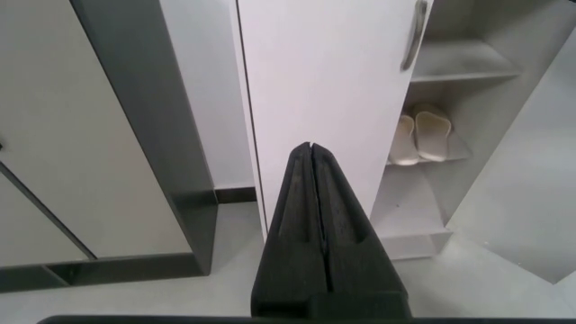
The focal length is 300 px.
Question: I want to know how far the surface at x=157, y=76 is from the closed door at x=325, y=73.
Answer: Close to 33.3 centimeters.

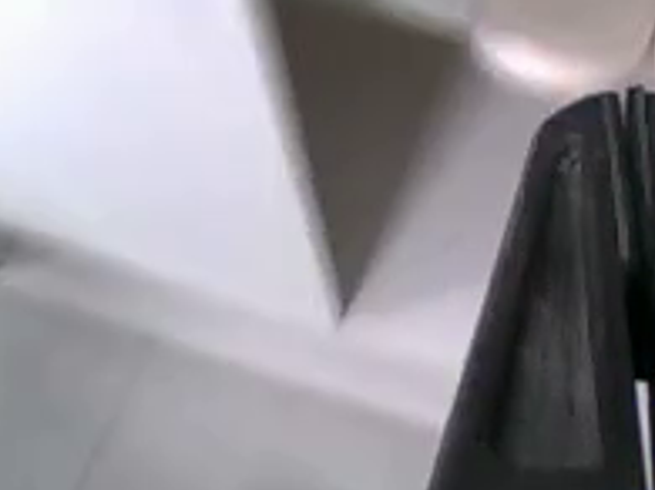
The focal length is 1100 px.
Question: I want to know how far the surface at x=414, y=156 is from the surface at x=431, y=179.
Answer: Close to 2.0 centimeters.

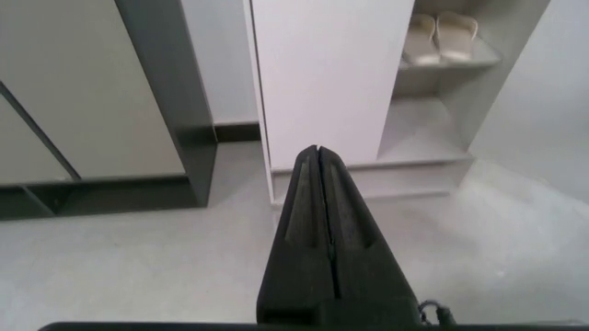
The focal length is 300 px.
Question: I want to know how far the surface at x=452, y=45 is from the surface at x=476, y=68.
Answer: Close to 10.8 centimeters.

